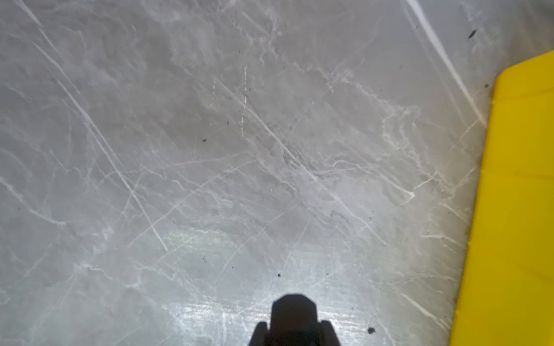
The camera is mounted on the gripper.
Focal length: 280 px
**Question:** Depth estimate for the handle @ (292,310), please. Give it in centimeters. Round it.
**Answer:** That's 8cm.

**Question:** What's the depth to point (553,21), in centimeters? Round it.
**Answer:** It's 17cm away.

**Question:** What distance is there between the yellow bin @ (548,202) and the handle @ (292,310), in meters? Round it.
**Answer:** Approximately 0.14m.

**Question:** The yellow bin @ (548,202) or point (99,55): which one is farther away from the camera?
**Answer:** Point (99,55).

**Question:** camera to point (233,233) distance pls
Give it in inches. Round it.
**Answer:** I'd estimate 7in.

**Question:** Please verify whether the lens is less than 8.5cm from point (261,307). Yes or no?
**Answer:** no

